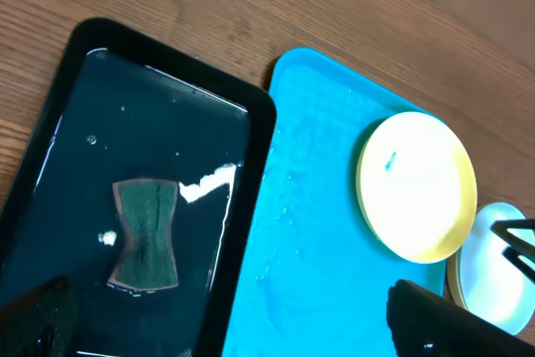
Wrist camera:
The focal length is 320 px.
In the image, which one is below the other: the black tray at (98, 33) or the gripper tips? The gripper tips
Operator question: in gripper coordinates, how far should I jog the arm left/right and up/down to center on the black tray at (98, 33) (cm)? 11.1 cm to the left / 6.4 cm up
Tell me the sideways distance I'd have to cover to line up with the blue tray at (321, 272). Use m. 0.096 m to the right
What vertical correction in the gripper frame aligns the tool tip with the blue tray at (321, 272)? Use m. 0.174 m down
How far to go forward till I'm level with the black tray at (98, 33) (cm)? Approx. 21.7 cm
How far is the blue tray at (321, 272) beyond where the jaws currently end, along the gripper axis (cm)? Approx. 20.1 cm
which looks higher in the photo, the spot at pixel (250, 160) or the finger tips The spot at pixel (250, 160)
